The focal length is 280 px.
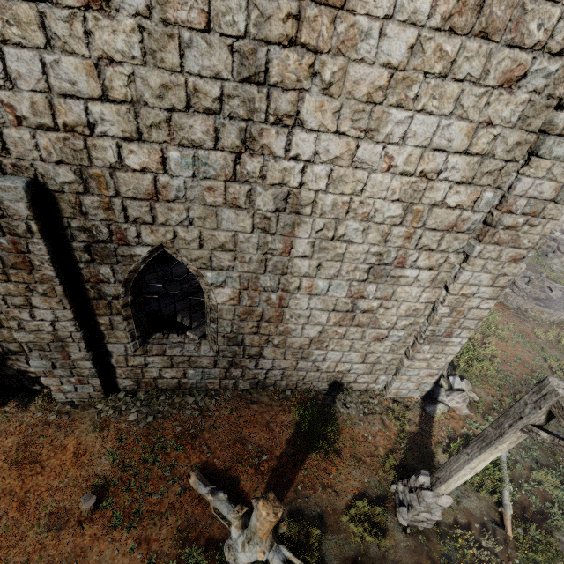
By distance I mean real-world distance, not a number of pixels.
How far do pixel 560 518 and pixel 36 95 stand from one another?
13.2 metres

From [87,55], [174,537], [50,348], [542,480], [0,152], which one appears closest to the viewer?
[87,55]

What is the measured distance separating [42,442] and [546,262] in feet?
83.7

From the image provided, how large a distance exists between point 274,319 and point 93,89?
527 cm

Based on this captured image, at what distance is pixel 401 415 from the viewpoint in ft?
27.4

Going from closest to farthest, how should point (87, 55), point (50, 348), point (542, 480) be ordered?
point (87, 55) < point (50, 348) < point (542, 480)

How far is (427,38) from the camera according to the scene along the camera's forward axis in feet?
12.6

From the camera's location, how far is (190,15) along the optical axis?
3.54m

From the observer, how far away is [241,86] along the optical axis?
4035 mm

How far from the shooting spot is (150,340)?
24.2 feet

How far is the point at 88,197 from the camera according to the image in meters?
4.80

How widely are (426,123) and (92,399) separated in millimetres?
9984

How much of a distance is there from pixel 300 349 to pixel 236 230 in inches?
151

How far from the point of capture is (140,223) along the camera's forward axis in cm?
518

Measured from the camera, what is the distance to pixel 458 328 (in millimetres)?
7117

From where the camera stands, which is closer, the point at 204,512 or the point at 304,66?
the point at 304,66

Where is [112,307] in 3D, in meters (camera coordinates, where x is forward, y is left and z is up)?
(6.29, 3.78, -0.56)

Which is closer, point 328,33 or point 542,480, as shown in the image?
point 328,33

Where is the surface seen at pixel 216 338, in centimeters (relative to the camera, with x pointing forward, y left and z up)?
(720, 168, -145)

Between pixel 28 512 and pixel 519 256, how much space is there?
11.4 metres

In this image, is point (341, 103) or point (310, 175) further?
point (310, 175)

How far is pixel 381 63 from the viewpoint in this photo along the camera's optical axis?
399cm

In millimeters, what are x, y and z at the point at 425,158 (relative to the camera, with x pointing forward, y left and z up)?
(4844, -2460, 2127)
